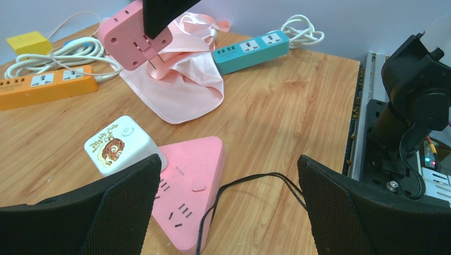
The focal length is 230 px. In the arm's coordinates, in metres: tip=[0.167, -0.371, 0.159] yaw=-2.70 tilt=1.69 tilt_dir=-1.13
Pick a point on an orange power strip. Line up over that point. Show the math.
Orange power strip: pixel (46, 87)
Spot straight below the gripper: (229, 244)
Offset right in the picture ≈ -0.323 m
Offset up in the picture ≈ 0.237 m
Picture right, in the arm's axes = (cos(yaw), sin(yaw)) = (cos(-2.70), sin(-2.70)) = (-0.904, -0.427)
Picture up, in the arm's axes = (-sin(yaw), cos(yaw)) = (0.427, -0.904)
Move = offset right × picture right + offset up × picture up = -0.323 × (-0.904, -0.427) + 0.237 × (0.427, -0.904) = (0.393, -0.076) m
Target = tip + move = (0.167, -0.371) + (0.393, -0.076) = (0.560, -0.447) m
Length of the move = √(0.393² + (-0.076)²) = 0.400 m
Lined up already (within 0.02 m)? 0.400 ≥ 0.02, so no
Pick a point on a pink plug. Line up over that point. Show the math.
Pink plug: pixel (130, 47)
Spot straight below the gripper: (229, 244)
Offset right in the picture ≈ -0.104 m
Offset up in the picture ≈ 0.131 m
Picture right, in the arm's axes = (cos(yaw), sin(yaw)) = (cos(-2.70), sin(-2.70)) = (-0.904, -0.427)
Picture up, in the arm's axes = (-sin(yaw), cos(yaw)) = (0.427, -0.904)
Move = offset right × picture right + offset up × picture up = -0.104 × (-0.904, -0.427) + 0.131 × (0.427, -0.904) = (0.150, -0.074) m
Target = tip + move = (0.167, -0.371) + (0.150, -0.074) = (0.317, -0.445) m
Length of the move = √(0.150² + (-0.074)²) = 0.167 m
Lined up already (within 0.02 m)? 0.167 ≥ 0.02, so no
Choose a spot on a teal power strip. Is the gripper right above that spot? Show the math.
Teal power strip: pixel (264, 48)
Spot straight below the gripper: (229, 244)
Offset right in the picture ≈ 0.063 m
Offset up in the picture ≈ 0.356 m
Picture right, in the arm's axes = (cos(yaw), sin(yaw)) = (cos(-2.70), sin(-2.70)) = (-0.904, -0.427)
Picture up, in the arm's axes = (-sin(yaw), cos(yaw)) = (0.427, -0.904)
Move = offset right × picture right + offset up × picture up = 0.063 × (-0.904, -0.427) + 0.356 × (0.427, -0.904) = (0.095, -0.349) m
Target = tip + move = (0.167, -0.371) + (0.095, -0.349) = (0.262, -0.720) m
Length of the move = √(0.095² + (-0.349)²) = 0.362 m
Lined up (within 0.02 m)? 0.362 ≥ 0.02, so no
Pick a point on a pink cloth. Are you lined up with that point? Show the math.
Pink cloth: pixel (179, 88)
Spot straight below the gripper: (229, 244)
Offset right in the picture ≈ -0.100 m
Offset up in the picture ≈ 0.273 m
Picture right, in the arm's axes = (cos(yaw), sin(yaw)) = (cos(-2.70), sin(-2.70)) = (-0.904, -0.427)
Picture up, in the arm's axes = (-sin(yaw), cos(yaw)) = (0.427, -0.904)
Move = offset right × picture right + offset up × picture up = -0.100 × (-0.904, -0.427) + 0.273 × (0.427, -0.904) = (0.207, -0.204) m
Target = tip + move = (0.167, -0.371) + (0.207, -0.204) = (0.374, -0.575) m
Length of the move = √(0.207² + (-0.204)²) = 0.291 m
Lined up (within 0.02 m)? 0.291 ≥ 0.02, so no
